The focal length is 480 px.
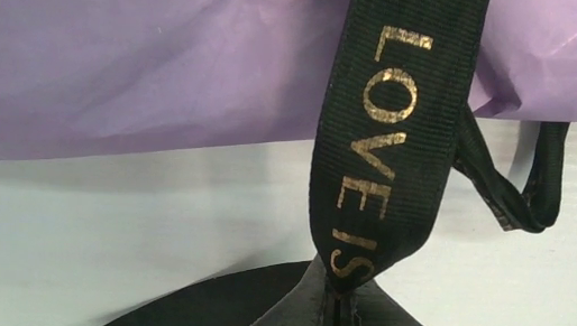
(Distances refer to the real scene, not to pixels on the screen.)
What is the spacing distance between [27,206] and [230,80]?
118mm

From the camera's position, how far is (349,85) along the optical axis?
8.8cm

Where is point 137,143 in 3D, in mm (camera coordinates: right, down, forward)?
(-34, -4, 116)

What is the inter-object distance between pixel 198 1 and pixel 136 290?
0.448ft

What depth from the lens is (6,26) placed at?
0.101m

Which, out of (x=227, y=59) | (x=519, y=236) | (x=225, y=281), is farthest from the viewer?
(x=225, y=281)

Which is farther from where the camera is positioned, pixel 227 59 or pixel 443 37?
pixel 227 59

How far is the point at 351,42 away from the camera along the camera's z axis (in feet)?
0.285

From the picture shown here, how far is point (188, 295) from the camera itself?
0.641 feet

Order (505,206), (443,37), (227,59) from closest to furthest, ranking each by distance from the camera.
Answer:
(443,37) < (227,59) < (505,206)

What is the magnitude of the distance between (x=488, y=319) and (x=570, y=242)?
0.155 ft

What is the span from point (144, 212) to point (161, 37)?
0.093 meters

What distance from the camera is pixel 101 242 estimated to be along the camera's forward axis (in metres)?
0.189

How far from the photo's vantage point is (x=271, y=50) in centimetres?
10.5

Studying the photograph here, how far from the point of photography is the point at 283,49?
0.105 m

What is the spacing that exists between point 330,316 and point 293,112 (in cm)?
4.7

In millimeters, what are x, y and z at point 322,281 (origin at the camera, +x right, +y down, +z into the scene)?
(8, 27, 109)

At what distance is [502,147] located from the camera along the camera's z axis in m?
0.154

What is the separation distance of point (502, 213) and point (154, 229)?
0.123 m

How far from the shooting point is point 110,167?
173mm

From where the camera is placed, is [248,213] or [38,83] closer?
[38,83]

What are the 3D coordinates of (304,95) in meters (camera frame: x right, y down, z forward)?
(0.004, -0.015, 0.109)

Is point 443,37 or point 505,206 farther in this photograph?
point 505,206
